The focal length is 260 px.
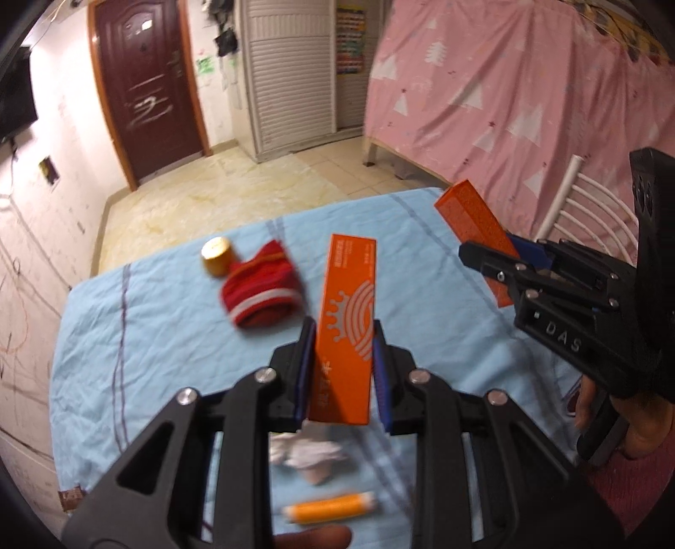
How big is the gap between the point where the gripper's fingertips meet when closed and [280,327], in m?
0.10

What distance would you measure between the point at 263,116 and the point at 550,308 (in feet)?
6.93

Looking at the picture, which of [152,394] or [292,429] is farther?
[152,394]

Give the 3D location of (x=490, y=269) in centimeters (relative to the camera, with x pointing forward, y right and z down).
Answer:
(13.5, 8.8, 0.1)

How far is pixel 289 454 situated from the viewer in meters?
0.13

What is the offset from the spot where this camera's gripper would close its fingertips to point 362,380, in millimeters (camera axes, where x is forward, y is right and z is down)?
(-36, 8, 10)

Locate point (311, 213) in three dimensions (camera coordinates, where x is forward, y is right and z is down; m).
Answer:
(0.311, -0.037, -0.065)

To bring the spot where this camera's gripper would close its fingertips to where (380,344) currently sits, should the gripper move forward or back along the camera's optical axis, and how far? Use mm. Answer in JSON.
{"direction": "back", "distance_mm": 32}

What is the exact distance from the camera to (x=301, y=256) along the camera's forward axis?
26.8 cm

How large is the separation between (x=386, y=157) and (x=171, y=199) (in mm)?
1755

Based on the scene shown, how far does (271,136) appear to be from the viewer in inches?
73.25

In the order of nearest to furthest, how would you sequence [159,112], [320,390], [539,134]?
[320,390] → [539,134] → [159,112]

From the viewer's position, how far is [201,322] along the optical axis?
212 mm

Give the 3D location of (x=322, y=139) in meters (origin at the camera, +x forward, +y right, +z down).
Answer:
(2.144, -0.168, -1.144)

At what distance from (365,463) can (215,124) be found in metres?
2.67

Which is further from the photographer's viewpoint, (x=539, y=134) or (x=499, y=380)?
(x=539, y=134)

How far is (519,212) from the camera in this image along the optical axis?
106.0 cm

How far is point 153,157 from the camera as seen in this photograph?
1.80 m

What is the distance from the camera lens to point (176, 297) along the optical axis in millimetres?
227

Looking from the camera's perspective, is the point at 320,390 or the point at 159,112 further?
the point at 159,112

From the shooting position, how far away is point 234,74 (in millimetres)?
1459

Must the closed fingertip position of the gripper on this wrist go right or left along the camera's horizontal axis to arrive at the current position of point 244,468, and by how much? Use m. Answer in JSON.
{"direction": "left", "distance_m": 0.022}

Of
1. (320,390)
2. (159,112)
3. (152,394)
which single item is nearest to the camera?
(320,390)

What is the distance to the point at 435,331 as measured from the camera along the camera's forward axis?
0.21 m

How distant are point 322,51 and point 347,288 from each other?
222.9cm

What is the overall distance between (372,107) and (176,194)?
5.289 feet

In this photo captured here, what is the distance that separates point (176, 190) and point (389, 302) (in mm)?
2158
